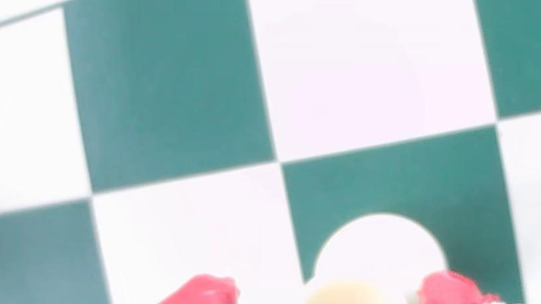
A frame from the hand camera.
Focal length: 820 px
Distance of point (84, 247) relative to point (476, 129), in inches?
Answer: 3.0 inches
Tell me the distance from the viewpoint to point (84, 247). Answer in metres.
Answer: 0.151 metres
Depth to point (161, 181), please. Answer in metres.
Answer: 0.146 metres
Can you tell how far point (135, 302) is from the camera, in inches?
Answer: 5.9 inches
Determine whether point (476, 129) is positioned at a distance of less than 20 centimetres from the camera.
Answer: yep
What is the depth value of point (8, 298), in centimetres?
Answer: 15.7 centimetres
